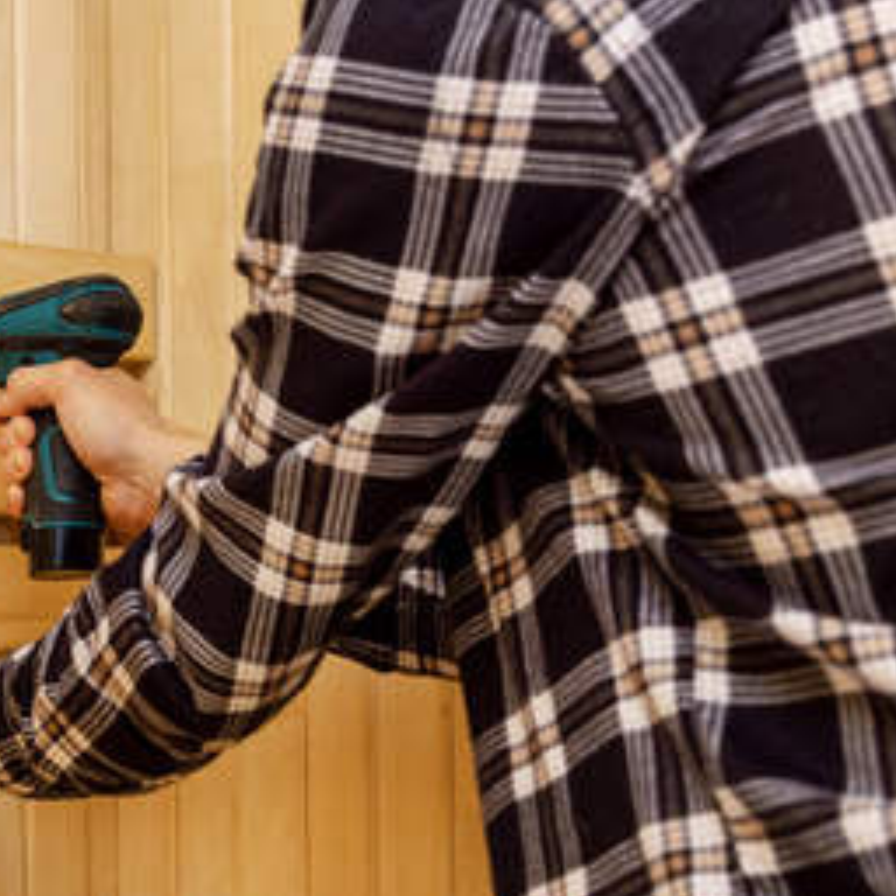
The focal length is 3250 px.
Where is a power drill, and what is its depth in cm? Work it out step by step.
Location: (36, 344)
Endpoints: (40, 288), (61, 579)
Size in the image = √((61 - 40)² + (579 - 288)²) = 292 px
Real size ≈ 18.5 cm
Depth = focal length × real size / size in the image = 3250 × 18.5 / 292 = 205.9 cm
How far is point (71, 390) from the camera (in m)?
2.05
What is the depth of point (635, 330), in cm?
148.1
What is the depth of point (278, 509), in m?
1.56
